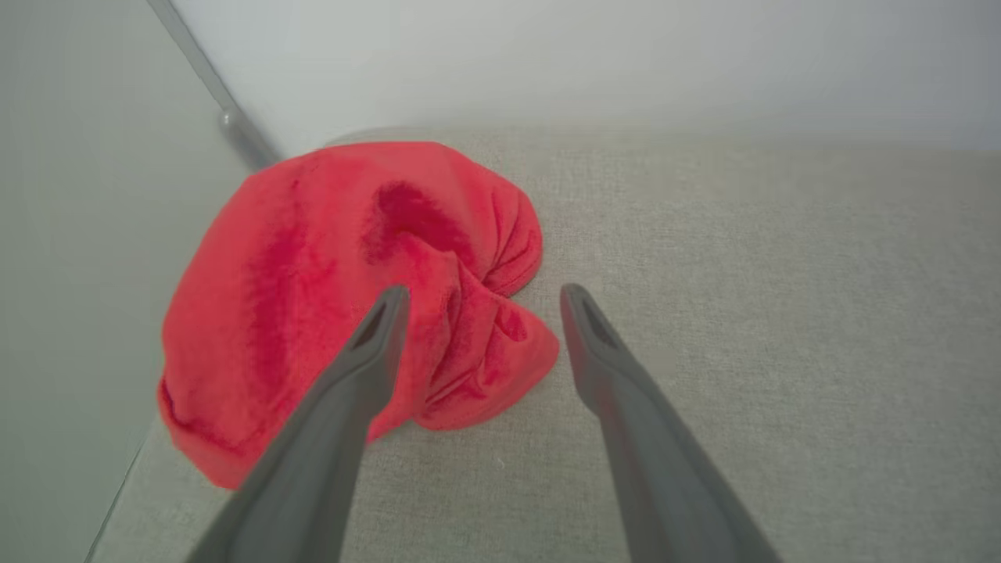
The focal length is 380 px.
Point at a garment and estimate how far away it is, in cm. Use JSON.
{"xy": [313, 274], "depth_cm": 15.4}
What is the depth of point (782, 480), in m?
0.167
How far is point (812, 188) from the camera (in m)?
0.272
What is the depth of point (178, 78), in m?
0.461
